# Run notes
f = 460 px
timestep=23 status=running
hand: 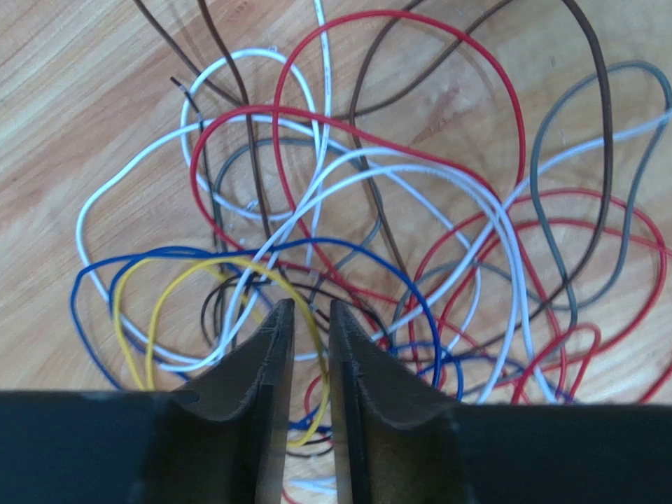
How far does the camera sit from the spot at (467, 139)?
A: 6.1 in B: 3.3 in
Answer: A
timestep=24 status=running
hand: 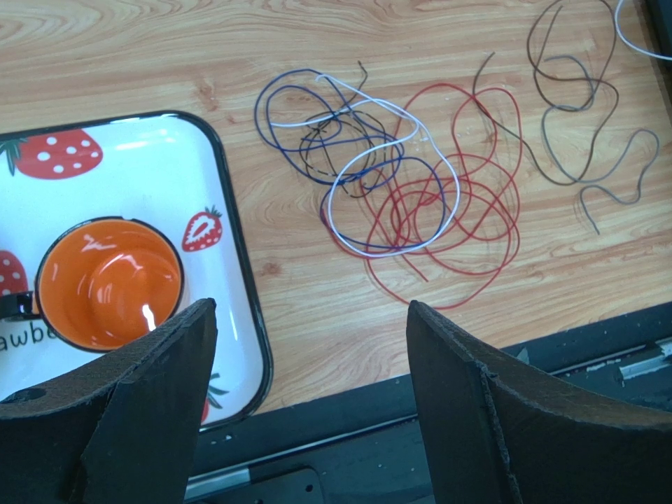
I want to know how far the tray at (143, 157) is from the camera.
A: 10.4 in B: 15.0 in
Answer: B
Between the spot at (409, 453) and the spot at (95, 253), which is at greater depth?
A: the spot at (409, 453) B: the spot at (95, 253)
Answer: A
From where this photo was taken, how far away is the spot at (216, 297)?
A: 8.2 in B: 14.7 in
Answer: B
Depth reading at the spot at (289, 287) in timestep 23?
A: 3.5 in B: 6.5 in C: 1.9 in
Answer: B
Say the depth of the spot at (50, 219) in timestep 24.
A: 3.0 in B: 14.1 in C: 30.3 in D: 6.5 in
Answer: B
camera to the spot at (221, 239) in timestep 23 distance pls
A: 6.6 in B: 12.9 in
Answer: A
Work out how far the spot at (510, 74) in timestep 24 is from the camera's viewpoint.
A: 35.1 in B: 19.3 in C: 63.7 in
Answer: B
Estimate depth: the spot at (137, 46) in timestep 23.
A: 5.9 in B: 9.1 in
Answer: A
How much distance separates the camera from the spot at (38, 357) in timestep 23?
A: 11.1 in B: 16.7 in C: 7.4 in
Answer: C
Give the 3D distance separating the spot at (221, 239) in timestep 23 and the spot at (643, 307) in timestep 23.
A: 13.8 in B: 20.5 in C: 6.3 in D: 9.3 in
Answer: C
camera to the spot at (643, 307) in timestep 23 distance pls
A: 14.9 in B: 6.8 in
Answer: B
